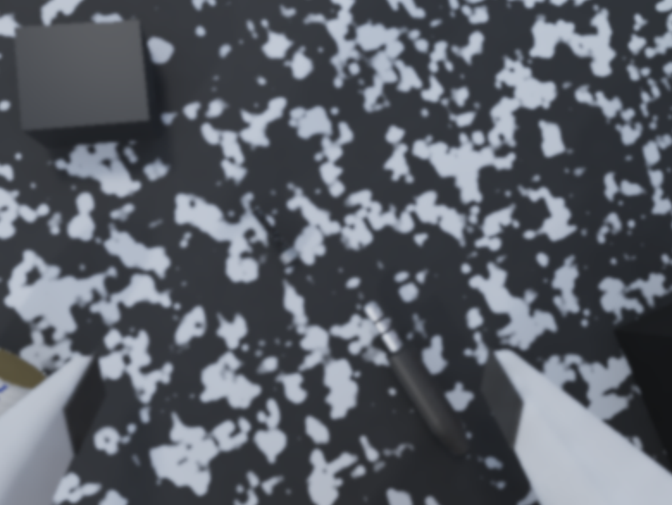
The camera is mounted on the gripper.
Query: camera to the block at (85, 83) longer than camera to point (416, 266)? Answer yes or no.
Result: no
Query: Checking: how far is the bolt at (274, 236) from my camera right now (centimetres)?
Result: roughly 13.4 cm
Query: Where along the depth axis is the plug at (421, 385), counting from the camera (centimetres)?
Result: roughly 13.3 cm
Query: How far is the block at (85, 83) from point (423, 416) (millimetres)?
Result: roughly 117 mm
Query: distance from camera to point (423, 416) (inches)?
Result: roughly 5.4 in
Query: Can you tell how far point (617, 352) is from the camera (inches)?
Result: roughly 6.0 in
